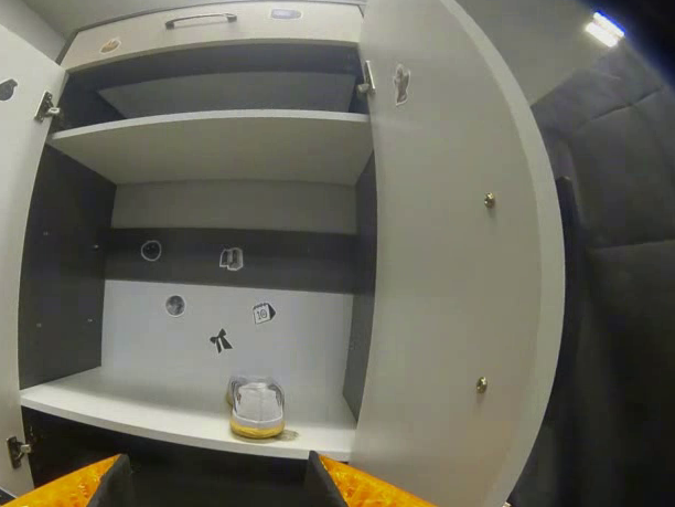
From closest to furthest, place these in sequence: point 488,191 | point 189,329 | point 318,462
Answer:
point 318,462, point 488,191, point 189,329

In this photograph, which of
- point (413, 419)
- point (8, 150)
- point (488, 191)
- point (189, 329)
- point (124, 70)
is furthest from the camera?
point (189, 329)

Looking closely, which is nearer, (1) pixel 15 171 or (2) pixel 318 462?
(2) pixel 318 462

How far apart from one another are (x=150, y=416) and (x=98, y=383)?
18.5cm

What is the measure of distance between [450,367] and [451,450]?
51 mm

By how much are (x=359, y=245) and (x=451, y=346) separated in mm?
453

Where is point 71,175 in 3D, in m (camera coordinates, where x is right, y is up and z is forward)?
(-0.417, 0.173, 0.448)

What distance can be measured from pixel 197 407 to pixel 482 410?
42.9 cm

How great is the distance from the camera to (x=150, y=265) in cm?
61.1

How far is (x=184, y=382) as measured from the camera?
1.836ft

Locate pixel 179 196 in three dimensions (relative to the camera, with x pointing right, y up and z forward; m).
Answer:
(-0.305, 0.140, 0.645)

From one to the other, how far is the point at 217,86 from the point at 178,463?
2.573ft

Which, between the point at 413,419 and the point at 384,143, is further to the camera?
the point at 384,143

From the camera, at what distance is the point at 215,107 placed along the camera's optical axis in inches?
24.11

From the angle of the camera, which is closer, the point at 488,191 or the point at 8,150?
the point at 488,191

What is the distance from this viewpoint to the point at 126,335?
57.8 cm

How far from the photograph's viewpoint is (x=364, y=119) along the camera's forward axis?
0.440 meters

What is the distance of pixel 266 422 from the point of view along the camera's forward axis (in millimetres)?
353

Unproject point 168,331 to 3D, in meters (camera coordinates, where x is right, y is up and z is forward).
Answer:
(-0.319, -0.166, 0.594)

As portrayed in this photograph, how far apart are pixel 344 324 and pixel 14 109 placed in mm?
674

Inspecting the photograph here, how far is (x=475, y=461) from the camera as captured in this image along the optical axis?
0.127 metres

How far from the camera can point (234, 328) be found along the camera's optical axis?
24.23 inches

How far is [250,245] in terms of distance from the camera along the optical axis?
0.648 metres
